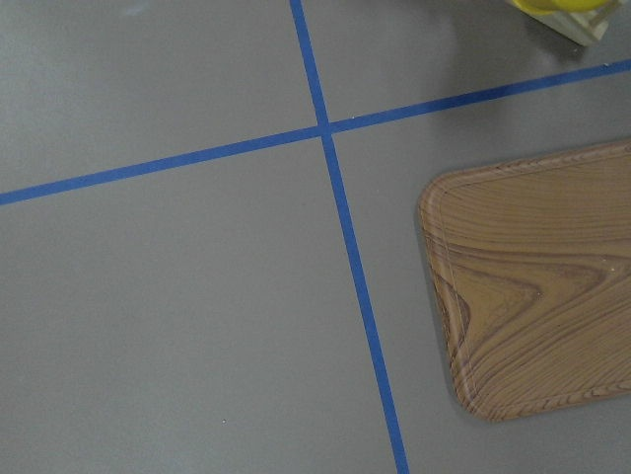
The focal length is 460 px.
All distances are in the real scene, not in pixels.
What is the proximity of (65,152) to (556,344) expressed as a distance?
1.492 ft

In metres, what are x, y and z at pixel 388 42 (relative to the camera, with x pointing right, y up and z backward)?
(0.066, 0.175, -0.410)

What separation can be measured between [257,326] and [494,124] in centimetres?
27.6

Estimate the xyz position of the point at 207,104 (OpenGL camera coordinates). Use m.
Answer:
(-0.095, 0.119, -0.404)

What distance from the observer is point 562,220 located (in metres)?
0.393

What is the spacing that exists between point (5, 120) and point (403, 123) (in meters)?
0.350

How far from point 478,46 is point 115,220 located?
357 millimetres

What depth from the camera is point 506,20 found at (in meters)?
0.413

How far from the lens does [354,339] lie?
1.313 ft

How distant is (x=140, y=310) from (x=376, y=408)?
22.1 cm

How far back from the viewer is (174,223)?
400 millimetres

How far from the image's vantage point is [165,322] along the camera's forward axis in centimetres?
39.7

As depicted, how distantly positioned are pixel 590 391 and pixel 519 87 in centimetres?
27.2

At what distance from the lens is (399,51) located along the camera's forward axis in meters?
0.410

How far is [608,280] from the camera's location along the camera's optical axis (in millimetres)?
393

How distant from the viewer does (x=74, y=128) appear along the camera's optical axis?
1.312ft

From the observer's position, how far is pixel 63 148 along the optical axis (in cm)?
39.9

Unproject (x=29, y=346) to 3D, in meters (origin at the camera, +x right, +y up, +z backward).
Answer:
(-0.247, -0.092, -0.393)
